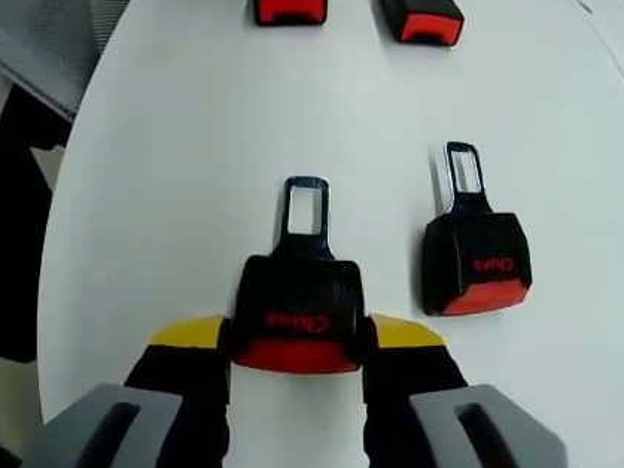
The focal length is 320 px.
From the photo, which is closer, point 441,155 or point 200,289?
point 200,289

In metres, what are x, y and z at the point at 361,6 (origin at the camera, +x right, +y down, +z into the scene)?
(0.044, -0.179, 0.204)

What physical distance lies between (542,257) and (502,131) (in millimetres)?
88

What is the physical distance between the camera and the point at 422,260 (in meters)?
0.150

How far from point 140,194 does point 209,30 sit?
133 millimetres

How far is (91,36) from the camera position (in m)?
0.177

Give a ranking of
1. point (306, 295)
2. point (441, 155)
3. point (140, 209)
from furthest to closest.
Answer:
1. point (441, 155)
2. point (140, 209)
3. point (306, 295)

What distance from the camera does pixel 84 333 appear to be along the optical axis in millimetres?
127

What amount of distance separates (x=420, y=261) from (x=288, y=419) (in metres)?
0.099

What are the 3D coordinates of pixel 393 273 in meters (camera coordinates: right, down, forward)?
(0.040, 0.020, 0.150)

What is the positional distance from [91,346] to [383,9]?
0.300 meters

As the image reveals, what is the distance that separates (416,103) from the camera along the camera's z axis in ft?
0.589

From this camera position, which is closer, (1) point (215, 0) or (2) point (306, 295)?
(2) point (306, 295)

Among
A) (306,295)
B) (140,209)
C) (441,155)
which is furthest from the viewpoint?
(441,155)

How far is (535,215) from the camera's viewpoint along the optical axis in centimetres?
16.7

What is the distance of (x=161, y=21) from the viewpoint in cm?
18.6

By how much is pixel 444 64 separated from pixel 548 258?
0.502ft

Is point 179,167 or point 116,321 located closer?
point 116,321

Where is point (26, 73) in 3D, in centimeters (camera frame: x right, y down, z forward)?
(-18.4, -9.6, 12.0)

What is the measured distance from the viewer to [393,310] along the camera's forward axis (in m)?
0.145

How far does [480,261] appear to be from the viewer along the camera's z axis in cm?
12.6

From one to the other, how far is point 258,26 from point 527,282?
0.232 metres

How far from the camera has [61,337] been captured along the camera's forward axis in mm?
124
